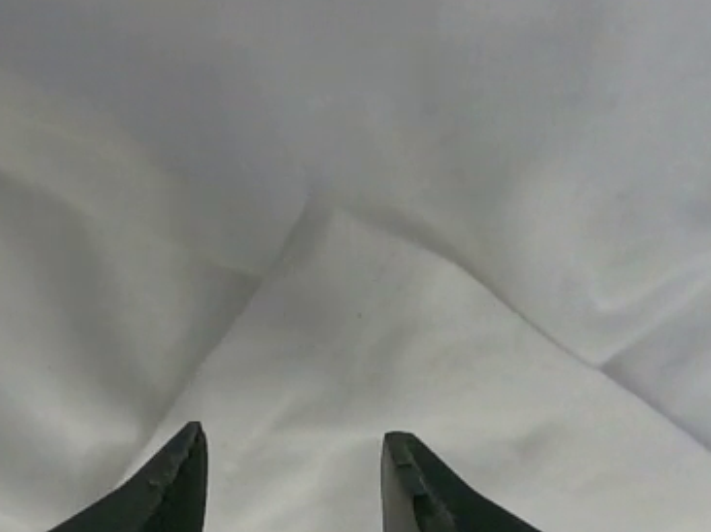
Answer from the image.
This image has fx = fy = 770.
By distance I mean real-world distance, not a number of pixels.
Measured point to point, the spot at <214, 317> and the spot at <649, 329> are 4 inches apart.
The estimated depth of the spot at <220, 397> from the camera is 7 inches.
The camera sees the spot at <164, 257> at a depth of 6 inches.
